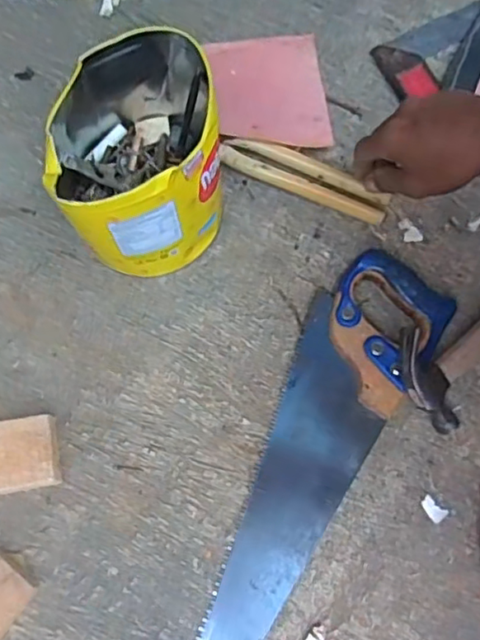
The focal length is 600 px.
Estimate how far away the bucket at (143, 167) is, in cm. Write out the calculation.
Opposite edges: (145, 26), (143, 278)
Real span: about 23.2 cm
Span in pixels = sqrt((145 - 143)^2 + (278 - 26)^2) = 252 px
Depth = focal length * real span / span in pixels = 600 * 23.2 / 252 = 55.2 cm
